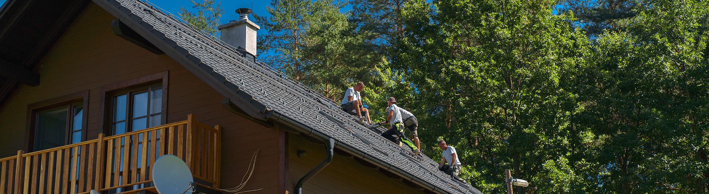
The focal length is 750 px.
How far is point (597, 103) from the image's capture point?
1108 inches

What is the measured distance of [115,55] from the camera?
12.6 metres

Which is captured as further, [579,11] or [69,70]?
[579,11]

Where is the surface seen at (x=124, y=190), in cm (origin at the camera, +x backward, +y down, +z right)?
(-1073, 134, -331)

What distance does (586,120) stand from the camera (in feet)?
91.2

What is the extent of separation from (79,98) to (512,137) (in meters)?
18.7

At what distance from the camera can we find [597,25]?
40.0 metres

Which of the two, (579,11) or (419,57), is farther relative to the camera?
(579,11)

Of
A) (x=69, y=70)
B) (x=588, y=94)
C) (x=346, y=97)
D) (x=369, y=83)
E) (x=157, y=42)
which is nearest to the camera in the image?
(x=157, y=42)

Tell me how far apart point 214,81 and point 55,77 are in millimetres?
4481

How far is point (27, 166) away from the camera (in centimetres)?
1100

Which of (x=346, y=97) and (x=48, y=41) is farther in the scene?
(x=346, y=97)

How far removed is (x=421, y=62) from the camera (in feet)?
103

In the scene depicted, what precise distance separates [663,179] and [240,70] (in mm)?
18430

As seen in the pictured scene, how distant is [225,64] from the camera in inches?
464

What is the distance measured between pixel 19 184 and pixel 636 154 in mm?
21901

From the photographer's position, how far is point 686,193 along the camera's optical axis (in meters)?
27.3

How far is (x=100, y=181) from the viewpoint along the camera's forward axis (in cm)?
1030

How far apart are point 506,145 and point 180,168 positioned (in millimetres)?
20904

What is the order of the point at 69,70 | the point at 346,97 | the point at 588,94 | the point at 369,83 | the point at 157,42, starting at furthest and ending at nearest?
the point at 369,83 > the point at 588,94 > the point at 346,97 > the point at 69,70 > the point at 157,42

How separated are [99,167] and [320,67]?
2682 cm

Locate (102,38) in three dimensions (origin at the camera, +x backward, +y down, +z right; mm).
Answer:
(-12930, -1018, -4375)

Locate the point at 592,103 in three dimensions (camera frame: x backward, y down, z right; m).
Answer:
(-30.39, 0.28, 9.72)
